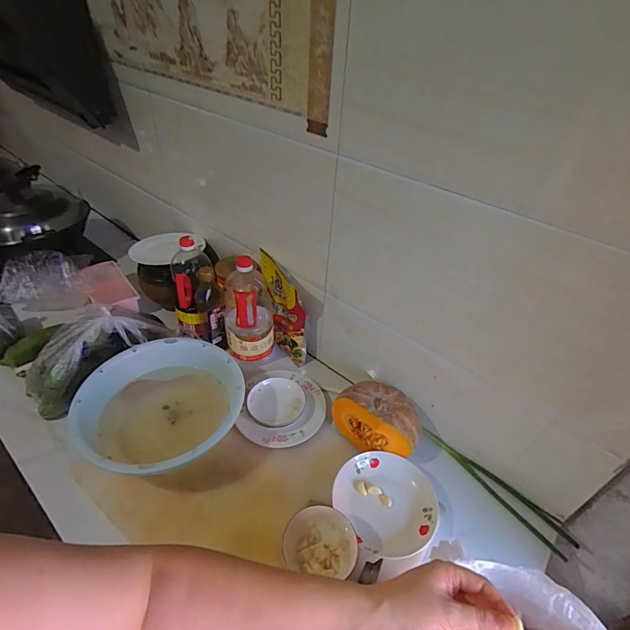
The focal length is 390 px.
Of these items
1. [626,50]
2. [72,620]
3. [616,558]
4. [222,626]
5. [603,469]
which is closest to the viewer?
[72,620]

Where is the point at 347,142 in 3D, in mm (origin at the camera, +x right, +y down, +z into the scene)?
(55, -288, 649)

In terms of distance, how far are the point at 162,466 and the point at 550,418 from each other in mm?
648

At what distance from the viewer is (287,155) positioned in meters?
0.759

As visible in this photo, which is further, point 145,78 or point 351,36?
point 145,78

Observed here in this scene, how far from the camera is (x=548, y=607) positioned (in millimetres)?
412

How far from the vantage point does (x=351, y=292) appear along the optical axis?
0.819 m

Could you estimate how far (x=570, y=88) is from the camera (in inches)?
16.62

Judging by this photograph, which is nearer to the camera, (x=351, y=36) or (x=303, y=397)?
(x=351, y=36)

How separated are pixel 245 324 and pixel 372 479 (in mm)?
423

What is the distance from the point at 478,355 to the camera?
68.8 centimetres

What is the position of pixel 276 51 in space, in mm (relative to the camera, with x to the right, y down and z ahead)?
(-65, -439, 649)

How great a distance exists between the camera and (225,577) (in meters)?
0.349

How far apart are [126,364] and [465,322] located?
2.219 feet

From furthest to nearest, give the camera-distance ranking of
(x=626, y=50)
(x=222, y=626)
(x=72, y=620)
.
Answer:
(x=626, y=50)
(x=222, y=626)
(x=72, y=620)

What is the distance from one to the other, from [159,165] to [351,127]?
88.4 centimetres

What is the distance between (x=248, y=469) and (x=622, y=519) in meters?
0.656

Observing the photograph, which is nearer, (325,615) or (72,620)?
(72,620)

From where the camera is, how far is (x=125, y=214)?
1.282 m

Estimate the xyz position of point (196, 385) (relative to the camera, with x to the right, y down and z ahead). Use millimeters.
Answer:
(-256, 153, 842)

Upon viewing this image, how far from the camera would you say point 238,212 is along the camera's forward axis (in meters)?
0.953

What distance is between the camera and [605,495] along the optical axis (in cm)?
65.6

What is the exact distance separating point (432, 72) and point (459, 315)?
37.6 cm
